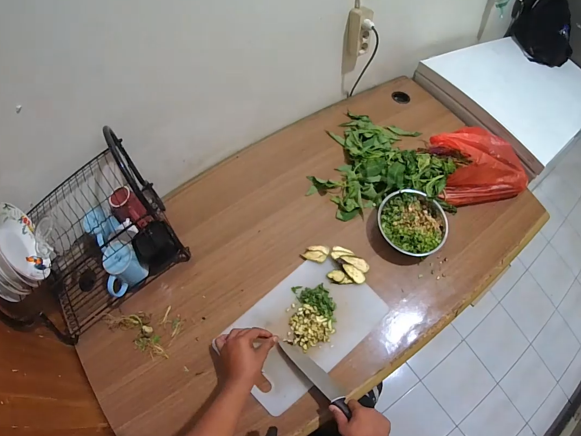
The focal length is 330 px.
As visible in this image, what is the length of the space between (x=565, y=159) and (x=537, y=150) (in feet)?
5.36

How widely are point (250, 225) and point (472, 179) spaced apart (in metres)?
0.61

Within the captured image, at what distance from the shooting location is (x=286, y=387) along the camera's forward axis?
662 millimetres

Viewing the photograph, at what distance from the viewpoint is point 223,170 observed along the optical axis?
92.9cm

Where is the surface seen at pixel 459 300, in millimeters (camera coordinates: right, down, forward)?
(423, 198, 735)

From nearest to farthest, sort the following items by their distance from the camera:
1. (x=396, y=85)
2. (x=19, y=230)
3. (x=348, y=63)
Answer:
(x=19, y=230) < (x=348, y=63) < (x=396, y=85)

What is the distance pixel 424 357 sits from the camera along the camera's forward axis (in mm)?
1308

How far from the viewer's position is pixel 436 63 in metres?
1.06

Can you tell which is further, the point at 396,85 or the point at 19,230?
the point at 396,85

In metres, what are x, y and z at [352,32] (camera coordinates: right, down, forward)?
(0.165, -0.537, 0.835)

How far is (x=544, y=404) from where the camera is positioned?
109.6 cm

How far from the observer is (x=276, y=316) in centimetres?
73.4

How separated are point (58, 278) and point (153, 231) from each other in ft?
1.27

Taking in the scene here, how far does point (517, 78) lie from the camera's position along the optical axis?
1045 mm

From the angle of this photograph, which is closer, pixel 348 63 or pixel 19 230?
pixel 19 230

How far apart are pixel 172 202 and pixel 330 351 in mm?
586

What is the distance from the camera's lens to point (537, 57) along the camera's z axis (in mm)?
1099

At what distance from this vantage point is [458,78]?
3.351ft

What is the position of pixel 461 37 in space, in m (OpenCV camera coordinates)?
(0.679, -0.773, 1.094)

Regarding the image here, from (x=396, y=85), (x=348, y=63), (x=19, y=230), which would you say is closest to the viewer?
(x=19, y=230)

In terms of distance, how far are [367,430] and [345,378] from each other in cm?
15.8

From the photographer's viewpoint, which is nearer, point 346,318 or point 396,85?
point 346,318

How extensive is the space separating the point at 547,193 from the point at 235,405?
2.22 m
